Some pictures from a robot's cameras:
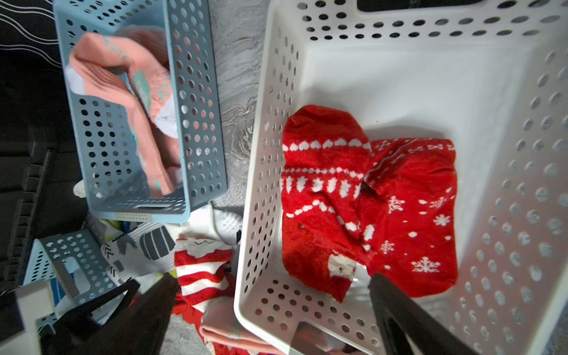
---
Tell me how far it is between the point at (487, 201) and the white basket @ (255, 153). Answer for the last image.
The distance is about 0.208 metres.

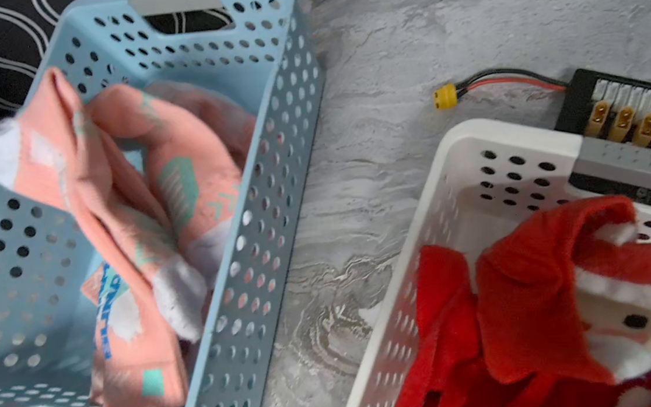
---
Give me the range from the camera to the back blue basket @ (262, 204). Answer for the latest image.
The depth is 0.265 metres.

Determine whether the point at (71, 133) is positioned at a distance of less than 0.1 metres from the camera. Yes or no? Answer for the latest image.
no

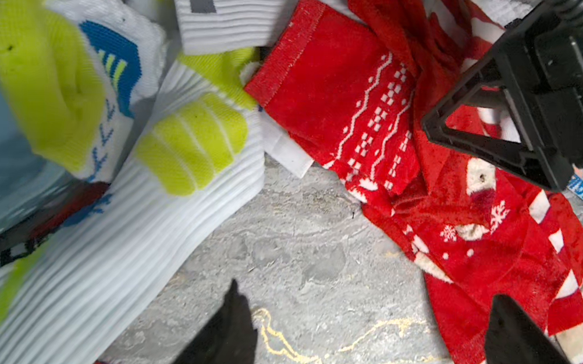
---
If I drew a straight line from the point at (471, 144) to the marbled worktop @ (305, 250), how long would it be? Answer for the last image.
Around 0.132 metres.

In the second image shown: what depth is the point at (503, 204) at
It's 0.236 metres away.

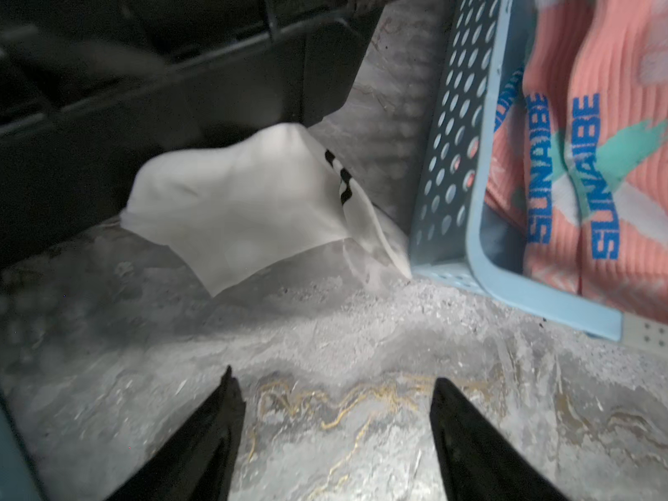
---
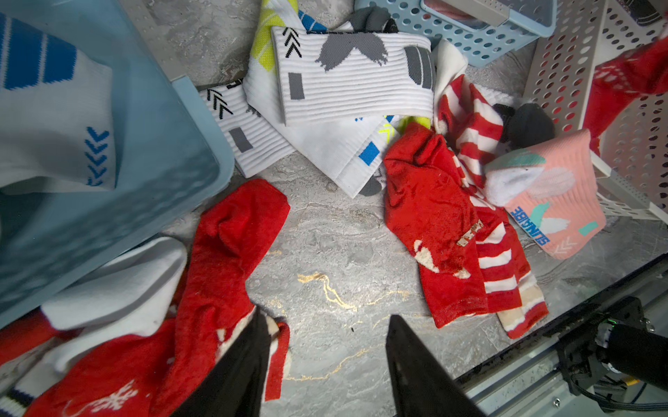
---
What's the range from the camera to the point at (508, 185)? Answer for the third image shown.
0.281 metres, roughly.

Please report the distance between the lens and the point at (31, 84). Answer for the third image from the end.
Somewhere near 0.153 metres.

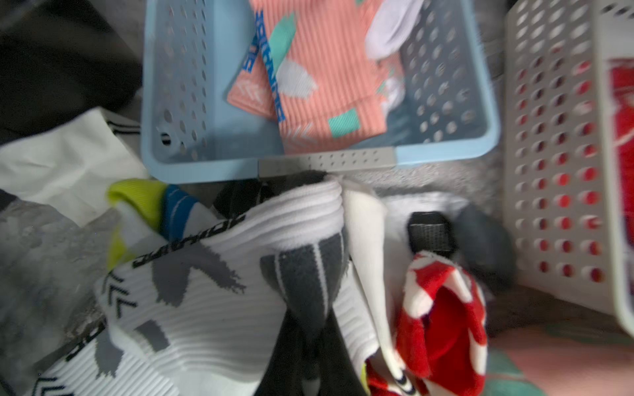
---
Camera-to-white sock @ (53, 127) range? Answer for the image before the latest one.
I'd estimate 0.145 metres.

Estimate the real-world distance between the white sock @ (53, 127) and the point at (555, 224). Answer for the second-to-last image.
approx 0.508 metres

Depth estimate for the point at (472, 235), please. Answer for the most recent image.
Approximately 0.186 metres.

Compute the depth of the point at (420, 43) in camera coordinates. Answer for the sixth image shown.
Roughly 0.196 metres from the viewpoint.

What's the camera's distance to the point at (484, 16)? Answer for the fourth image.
0.135 metres or so.

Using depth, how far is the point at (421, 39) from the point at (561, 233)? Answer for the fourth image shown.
About 0.163 metres apart.

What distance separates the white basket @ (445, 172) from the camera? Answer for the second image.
Looks like 0.203 metres.

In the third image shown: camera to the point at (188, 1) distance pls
Somewhere near 0.222 metres.

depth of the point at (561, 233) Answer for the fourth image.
0.153 metres.

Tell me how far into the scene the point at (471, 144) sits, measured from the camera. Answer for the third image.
Somewhere near 0.207 metres.

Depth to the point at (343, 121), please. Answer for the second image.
Roughly 0.333 metres from the viewpoint.

